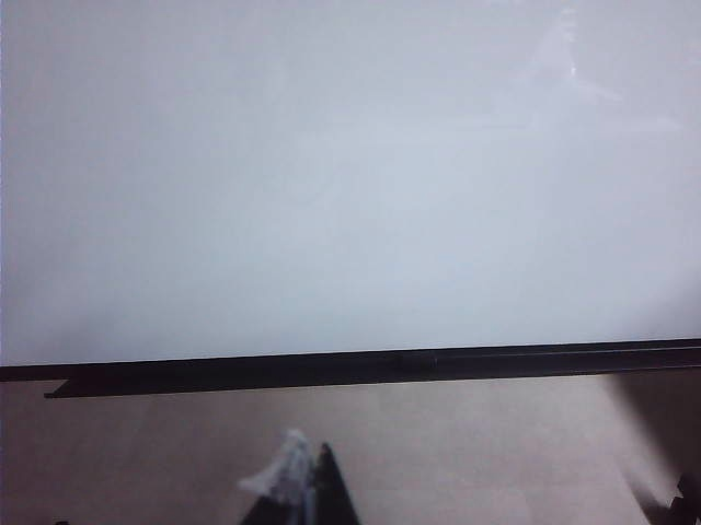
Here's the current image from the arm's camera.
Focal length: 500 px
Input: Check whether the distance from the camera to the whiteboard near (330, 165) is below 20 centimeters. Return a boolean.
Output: False
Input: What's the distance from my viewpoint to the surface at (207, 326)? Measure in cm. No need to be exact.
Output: The depth is 45 centimeters.
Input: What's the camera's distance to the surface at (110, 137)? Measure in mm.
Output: 368 millimeters or so.
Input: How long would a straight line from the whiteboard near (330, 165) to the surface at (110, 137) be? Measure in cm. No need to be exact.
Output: Estimated: 16 centimeters.
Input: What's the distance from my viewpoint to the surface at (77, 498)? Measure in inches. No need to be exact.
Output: It's roughly 15 inches from the lens.
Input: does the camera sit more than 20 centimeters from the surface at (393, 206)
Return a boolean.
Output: True
